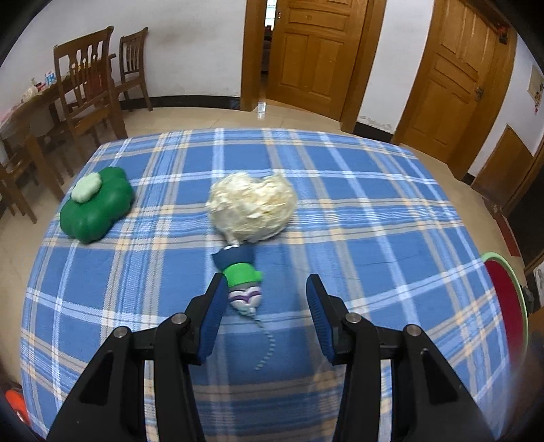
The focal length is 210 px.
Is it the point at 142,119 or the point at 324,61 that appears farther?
the point at 142,119

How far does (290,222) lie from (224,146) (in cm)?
14.3

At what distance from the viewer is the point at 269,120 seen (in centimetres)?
153.8

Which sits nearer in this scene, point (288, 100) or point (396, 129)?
point (396, 129)

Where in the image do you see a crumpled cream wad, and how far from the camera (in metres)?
(251,211), 0.134 metres

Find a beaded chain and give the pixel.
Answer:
(242, 280)

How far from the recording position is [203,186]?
20.2 centimetres

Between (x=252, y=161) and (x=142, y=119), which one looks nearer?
(x=252, y=161)

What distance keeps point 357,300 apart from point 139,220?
0.659ft

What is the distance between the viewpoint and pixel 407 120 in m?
1.318

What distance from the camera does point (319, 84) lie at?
1.524 metres

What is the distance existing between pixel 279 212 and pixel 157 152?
19.9 centimetres

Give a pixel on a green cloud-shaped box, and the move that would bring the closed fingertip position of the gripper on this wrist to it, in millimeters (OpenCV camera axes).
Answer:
(97, 207), offset (-160, -51, 15)

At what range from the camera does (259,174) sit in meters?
0.221

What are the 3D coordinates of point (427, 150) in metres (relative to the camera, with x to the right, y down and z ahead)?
(1.624, -0.768, 1.604)

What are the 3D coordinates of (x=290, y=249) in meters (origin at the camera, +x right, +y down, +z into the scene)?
(0.016, 0.019, 0.166)

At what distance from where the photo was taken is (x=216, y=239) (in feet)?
0.540

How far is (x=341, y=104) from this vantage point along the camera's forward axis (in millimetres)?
1553

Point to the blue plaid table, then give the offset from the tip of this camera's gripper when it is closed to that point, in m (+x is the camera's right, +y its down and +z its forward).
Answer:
(374,238), offset (0.098, -0.022, 0.049)

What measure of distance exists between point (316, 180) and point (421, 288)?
15.8 centimetres

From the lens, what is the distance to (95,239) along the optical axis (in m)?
0.146
